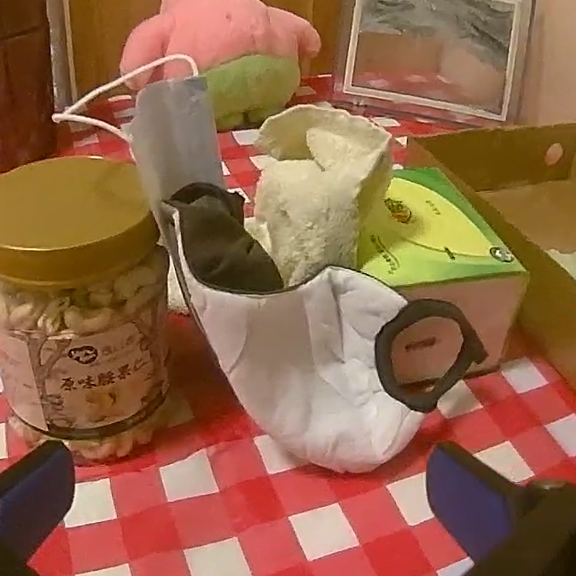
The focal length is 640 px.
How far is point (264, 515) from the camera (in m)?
0.310
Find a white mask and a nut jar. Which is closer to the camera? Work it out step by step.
White mask: at (338, 371), depth: about 33.1 cm
Nut jar: at (72, 311), depth: about 28.0 cm
Compare the depths: 28.0 < 33.1
Closer: nut jar
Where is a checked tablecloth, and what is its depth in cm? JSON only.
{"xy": [243, 549], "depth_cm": 29.5}
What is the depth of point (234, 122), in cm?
66.8
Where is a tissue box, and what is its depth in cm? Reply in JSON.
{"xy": [449, 251], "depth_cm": 34.4}
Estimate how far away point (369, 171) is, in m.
0.312
